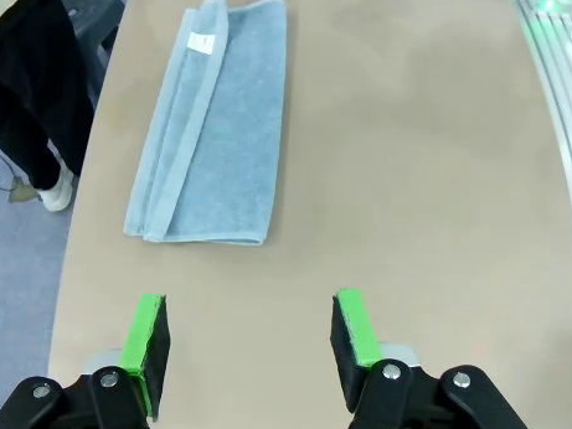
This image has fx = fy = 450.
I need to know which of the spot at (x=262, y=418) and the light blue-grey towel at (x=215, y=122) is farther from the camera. the light blue-grey towel at (x=215, y=122)
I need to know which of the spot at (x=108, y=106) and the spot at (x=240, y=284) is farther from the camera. the spot at (x=108, y=106)
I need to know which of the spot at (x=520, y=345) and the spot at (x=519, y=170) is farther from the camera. the spot at (x=519, y=170)
